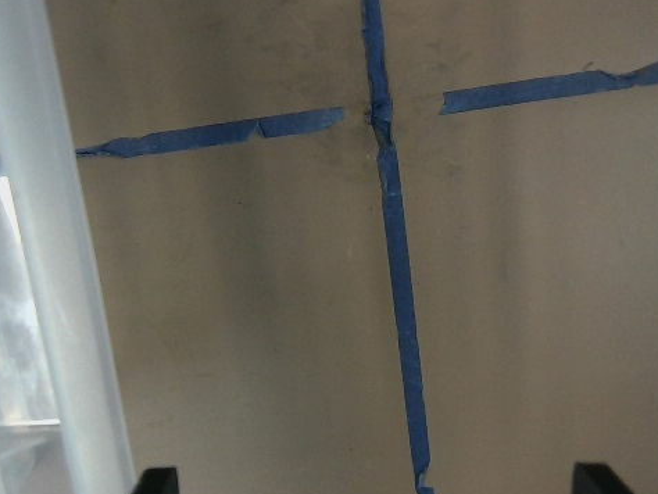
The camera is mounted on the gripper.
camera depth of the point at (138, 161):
312 mm
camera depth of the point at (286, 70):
298 mm
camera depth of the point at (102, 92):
304 mm
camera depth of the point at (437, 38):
292 mm
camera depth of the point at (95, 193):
317 mm
